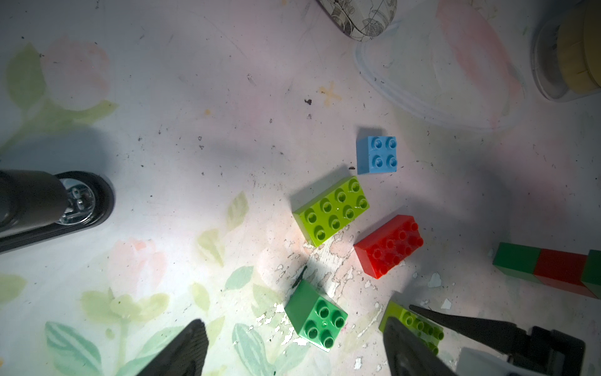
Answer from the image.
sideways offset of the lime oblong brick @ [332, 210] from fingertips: Right 3 cm
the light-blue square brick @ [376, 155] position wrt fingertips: Right 8 cm; up 3 cm; forward 13 cm
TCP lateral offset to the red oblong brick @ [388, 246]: Right 9 cm
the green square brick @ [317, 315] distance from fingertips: 8 cm
